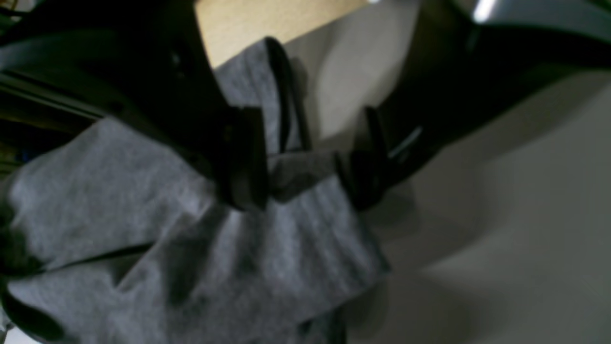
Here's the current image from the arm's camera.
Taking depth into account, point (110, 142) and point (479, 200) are 23.8 cm apart.
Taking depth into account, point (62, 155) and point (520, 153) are 31.5 cm apart.
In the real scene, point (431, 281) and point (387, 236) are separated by 2.1 cm, point to point.
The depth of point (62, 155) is 21.9 cm.
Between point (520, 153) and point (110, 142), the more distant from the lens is point (110, 142).
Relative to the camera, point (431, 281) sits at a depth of 9.8 cm.
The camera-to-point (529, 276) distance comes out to 8.6 cm.
